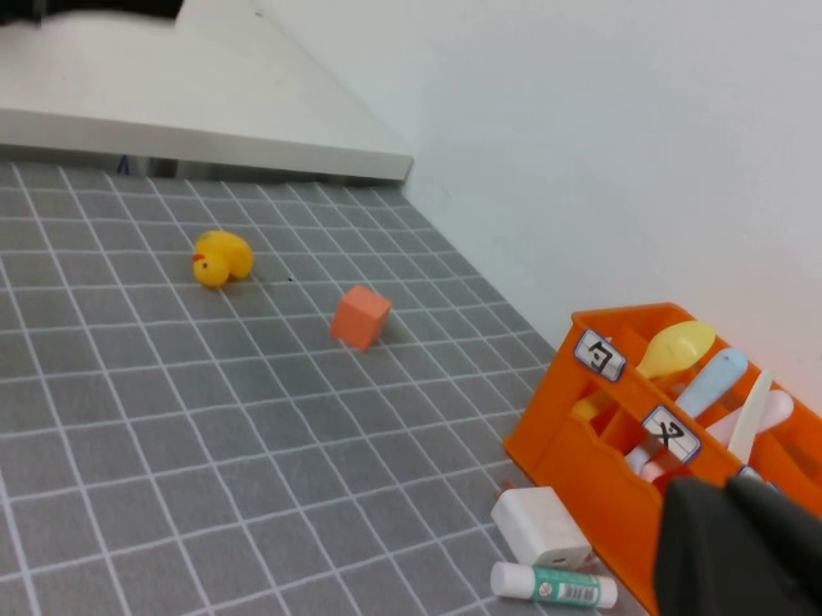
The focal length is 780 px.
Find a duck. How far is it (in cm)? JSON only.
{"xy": [224, 256], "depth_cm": 64.6}
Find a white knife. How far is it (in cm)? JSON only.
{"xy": [740, 445], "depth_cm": 49.3}
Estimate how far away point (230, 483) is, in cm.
48.1
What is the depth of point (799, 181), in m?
0.58
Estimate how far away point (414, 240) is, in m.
0.84
